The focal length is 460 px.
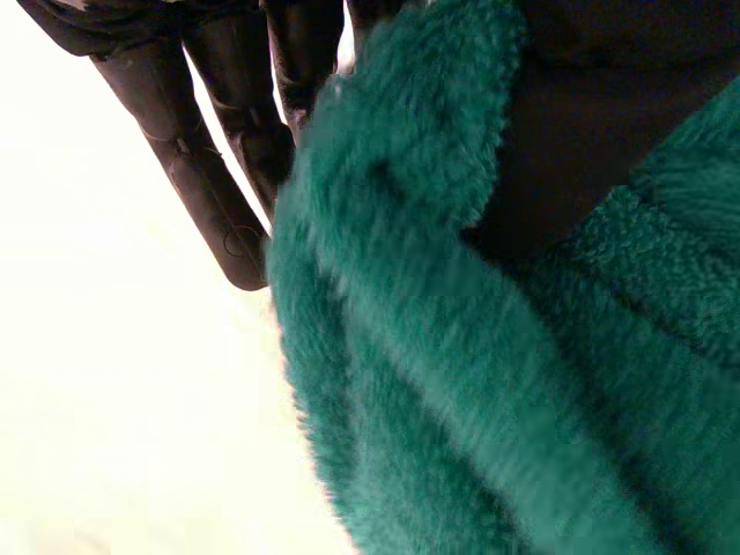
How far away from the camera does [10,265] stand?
532mm

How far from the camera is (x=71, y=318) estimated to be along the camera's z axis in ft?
1.666

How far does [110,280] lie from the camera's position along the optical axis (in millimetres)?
535

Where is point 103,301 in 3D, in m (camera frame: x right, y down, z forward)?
(-0.310, 0.023, 0.522)

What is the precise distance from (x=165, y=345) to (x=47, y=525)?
19.0 cm

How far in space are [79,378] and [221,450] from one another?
17.3cm

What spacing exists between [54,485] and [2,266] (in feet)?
0.887

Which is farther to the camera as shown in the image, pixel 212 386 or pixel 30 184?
pixel 30 184

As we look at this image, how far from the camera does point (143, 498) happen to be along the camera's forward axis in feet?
1.411

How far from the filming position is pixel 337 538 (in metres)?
0.431

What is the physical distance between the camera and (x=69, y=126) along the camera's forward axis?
64.2cm

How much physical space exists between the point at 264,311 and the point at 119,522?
247 mm

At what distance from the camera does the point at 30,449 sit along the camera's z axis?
0.441m

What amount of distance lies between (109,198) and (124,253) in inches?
3.65

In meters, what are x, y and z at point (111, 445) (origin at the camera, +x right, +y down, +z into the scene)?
(-0.259, 0.164, 0.449)

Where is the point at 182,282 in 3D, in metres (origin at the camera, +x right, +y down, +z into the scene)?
(-0.227, 0.002, 0.543)

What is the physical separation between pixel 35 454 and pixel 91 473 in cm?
6.0

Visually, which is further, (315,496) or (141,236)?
(141,236)

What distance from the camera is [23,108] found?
648 millimetres

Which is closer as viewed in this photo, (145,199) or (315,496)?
(315,496)

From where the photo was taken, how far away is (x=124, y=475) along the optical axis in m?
0.437
